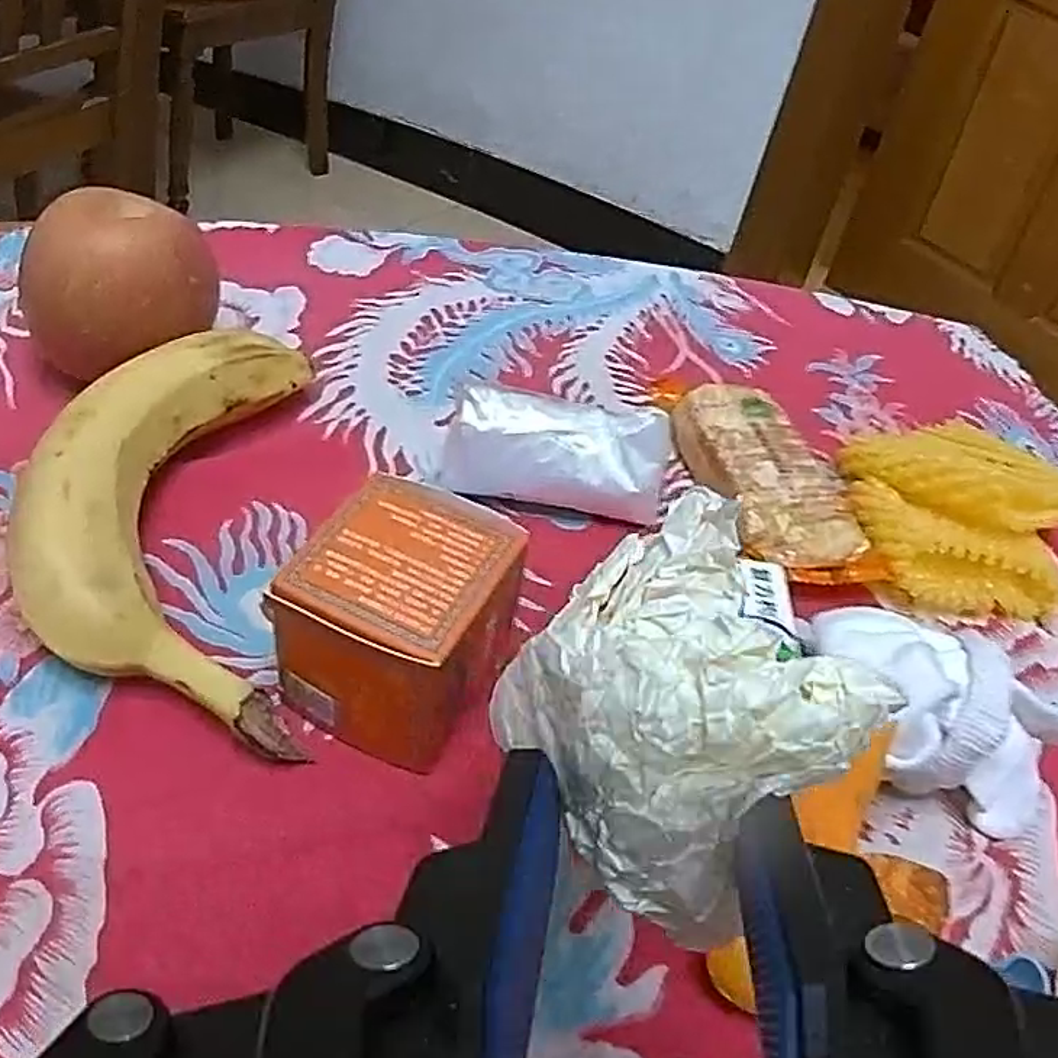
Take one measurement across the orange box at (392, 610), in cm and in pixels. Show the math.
Real size ~ 6.6 cm
Edge pixels: (334, 738), (446, 492)
Size in the image = sqrt((446 - 334)**2 + (738 - 492)**2) = 270 px
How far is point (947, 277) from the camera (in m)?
1.667
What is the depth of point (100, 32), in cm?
78.4
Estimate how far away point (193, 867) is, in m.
0.172
